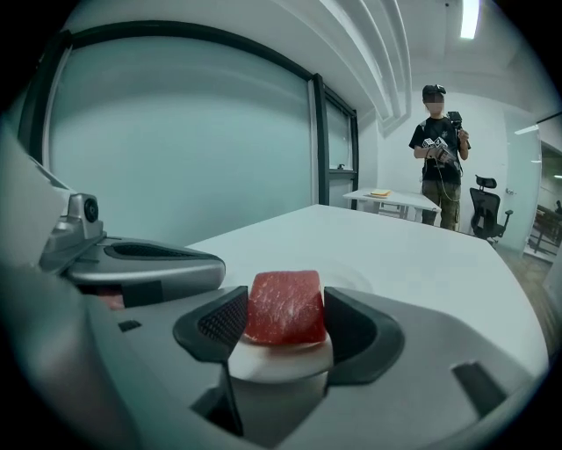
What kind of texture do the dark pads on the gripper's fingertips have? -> The inner face of the left pad has a fine, bumpy grid-like texture.
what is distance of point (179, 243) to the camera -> About 540 mm.
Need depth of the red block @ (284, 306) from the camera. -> Its depth is about 86 mm.
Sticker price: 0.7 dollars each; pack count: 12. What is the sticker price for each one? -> 0.7 dollars
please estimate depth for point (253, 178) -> About 738 mm.
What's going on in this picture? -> A gripper holds a red-topped, white-based object over a white table, while a person wearing headgear and holding equipment stands in the background of an office-like room.
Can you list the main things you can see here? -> Gripper, red and white object, tables, person, office chair, frosted glass panels
